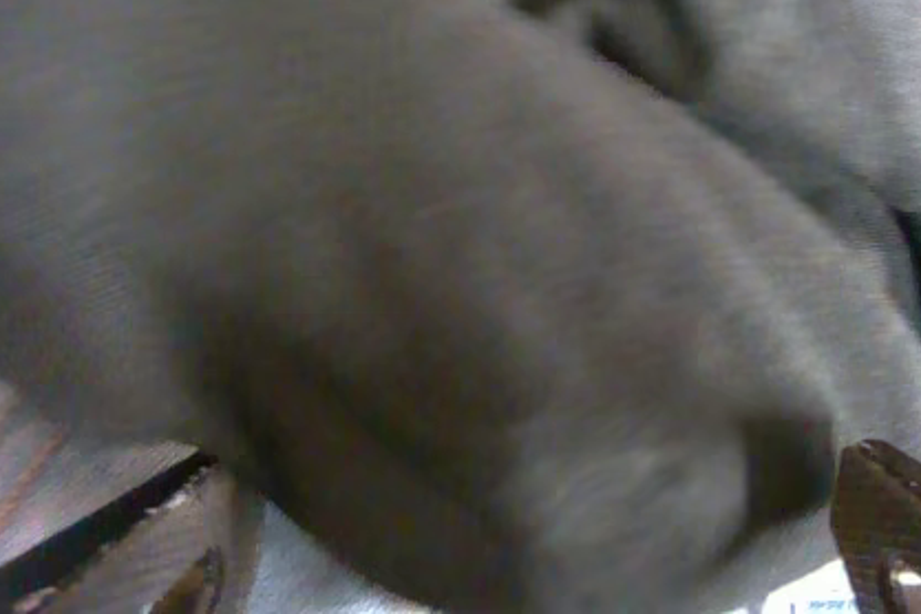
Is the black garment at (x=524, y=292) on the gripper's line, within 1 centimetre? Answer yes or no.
no
